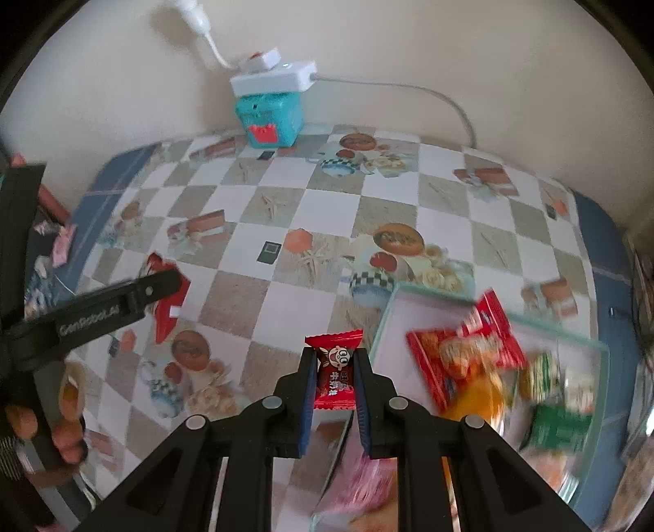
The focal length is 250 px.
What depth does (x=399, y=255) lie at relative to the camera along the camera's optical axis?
0.242 metres

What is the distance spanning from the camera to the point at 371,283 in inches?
9.19

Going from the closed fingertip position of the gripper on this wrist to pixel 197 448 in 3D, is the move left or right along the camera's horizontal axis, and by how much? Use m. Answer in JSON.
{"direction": "left", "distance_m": 0.037}

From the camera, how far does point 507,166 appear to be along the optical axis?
0.277 metres

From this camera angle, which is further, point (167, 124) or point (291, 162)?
point (167, 124)

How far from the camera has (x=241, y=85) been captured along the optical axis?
236mm

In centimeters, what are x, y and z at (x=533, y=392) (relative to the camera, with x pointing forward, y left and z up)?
(15.7, -18.2, -9.3)

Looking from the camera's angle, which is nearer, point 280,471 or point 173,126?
point 280,471

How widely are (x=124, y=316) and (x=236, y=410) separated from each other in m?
0.143

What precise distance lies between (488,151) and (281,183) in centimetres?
32.5

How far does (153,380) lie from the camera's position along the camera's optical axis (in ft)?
0.686

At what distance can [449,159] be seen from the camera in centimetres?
29.0

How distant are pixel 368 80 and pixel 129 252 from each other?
0.419m

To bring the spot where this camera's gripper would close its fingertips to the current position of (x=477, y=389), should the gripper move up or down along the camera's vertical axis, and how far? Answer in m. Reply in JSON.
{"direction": "down", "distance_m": 0.039}

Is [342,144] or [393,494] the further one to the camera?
[342,144]

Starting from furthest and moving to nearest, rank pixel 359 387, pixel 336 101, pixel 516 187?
pixel 336 101, pixel 516 187, pixel 359 387

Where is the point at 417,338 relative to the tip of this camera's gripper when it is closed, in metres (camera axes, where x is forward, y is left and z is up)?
(0.072, -0.072, -0.006)

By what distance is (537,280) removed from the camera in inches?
8.53

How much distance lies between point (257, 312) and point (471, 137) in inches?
15.22

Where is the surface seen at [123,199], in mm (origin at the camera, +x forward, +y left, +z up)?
(334, 396, 170)

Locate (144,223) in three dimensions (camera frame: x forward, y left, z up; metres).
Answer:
(0.297, 0.285, 0.099)

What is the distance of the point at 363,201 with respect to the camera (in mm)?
271

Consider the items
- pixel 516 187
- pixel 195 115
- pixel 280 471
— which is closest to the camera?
pixel 280 471

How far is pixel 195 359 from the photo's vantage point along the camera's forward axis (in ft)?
0.712

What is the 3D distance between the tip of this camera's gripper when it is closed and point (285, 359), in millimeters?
96

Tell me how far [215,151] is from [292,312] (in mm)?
320

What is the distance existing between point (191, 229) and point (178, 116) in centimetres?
29.5
